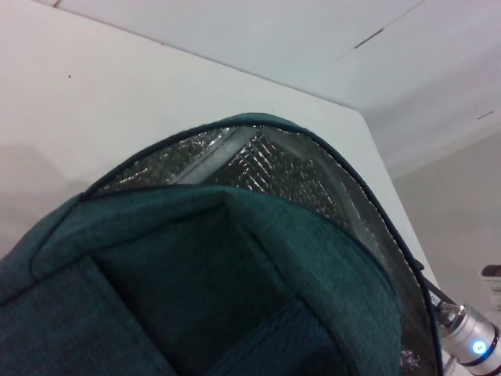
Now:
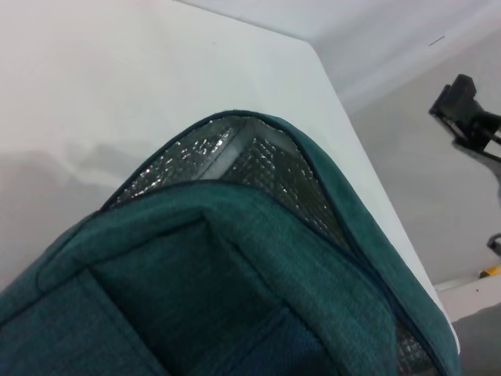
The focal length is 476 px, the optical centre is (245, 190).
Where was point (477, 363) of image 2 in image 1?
out of view
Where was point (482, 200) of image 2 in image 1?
out of view
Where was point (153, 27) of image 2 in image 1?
[222, 93]
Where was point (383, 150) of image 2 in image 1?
[425, 218]
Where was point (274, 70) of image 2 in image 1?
[325, 135]
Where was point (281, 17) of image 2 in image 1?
[335, 88]
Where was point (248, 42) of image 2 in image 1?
[303, 109]
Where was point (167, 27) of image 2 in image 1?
[234, 93]
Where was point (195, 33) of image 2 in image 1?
[257, 99]
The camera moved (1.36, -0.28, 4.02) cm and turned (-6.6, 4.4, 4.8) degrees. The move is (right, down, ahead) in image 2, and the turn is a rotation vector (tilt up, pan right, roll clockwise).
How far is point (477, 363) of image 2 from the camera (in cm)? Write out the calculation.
Match in image 1: out of view, so can't triangulate
Estimated depth ≈ 90.3 cm
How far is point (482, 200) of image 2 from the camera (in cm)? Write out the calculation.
Match in image 1: out of view, so can't triangulate
Estimated depth ≈ 148.4 cm
